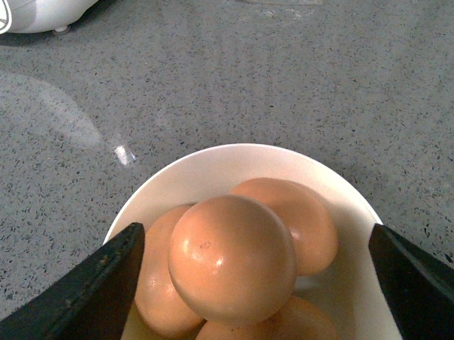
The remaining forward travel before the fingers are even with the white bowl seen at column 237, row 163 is 0.054 m.
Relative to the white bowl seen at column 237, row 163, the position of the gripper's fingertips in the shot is lower.
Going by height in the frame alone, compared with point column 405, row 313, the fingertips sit higher.
